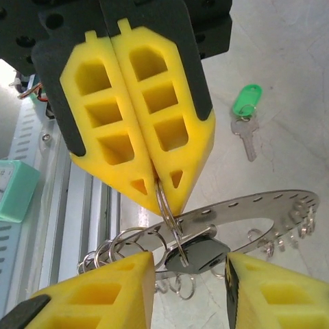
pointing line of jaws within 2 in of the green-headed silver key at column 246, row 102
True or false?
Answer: False.
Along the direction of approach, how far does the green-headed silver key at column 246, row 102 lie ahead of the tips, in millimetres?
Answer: 220 mm.
